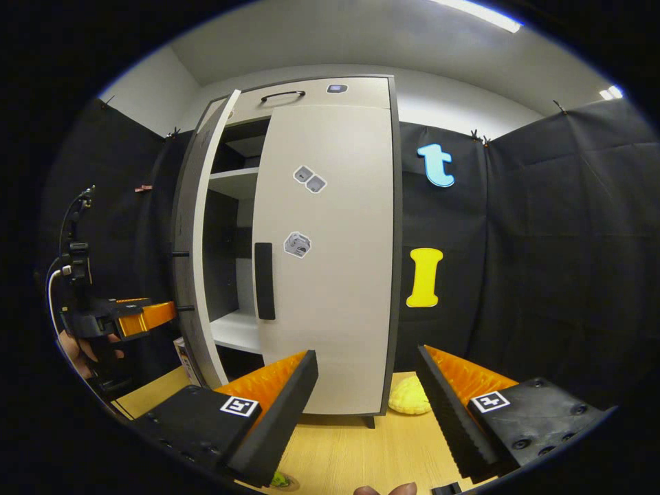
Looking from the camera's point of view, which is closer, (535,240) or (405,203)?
(535,240)

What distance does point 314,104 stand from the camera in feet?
1.31

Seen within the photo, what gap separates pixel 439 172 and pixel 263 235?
93.6 cm

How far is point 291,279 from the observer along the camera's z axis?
15.13 inches

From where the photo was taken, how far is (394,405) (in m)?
0.49

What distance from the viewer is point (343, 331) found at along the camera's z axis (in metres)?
0.38

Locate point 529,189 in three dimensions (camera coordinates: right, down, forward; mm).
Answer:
(831, -297, 623)

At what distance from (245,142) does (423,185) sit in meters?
0.80

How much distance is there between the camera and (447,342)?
3.053ft

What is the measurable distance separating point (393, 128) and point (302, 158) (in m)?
0.19

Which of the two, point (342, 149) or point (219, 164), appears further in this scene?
point (219, 164)

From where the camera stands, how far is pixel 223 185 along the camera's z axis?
1.706ft

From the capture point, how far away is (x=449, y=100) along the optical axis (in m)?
1.20

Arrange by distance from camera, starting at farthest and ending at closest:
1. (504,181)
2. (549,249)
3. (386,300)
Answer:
1. (504,181)
2. (549,249)
3. (386,300)

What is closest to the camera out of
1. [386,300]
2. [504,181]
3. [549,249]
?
[386,300]

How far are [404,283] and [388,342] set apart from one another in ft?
2.03

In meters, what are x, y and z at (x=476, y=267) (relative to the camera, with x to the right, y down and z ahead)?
(0.724, 0.109, 0.923)

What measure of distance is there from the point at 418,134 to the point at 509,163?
1.685 ft

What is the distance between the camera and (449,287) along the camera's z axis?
93.3 cm

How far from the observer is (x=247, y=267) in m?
0.72

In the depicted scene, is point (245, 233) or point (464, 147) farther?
point (464, 147)

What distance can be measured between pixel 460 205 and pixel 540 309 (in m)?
0.67

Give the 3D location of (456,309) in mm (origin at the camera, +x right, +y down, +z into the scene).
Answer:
(621, 355, 930)
